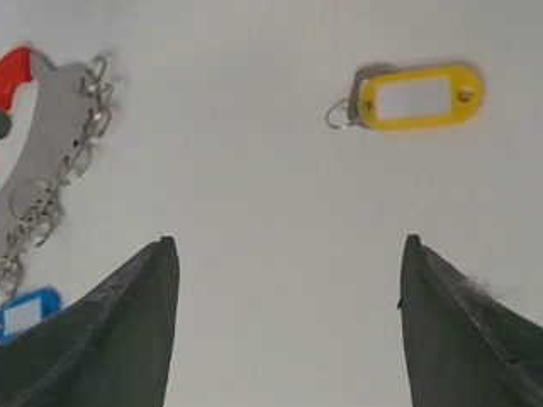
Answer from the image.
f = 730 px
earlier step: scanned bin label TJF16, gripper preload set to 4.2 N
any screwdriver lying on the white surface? no, none in view
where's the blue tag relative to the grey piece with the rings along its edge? The blue tag is just below the grey piece with the rings.
Farther one, the yellow key at [418, 95] or pixel [195, 226]? pixel [195, 226]
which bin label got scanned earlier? The bin label scanned was TJF16.
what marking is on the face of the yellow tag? a plain white rectangle
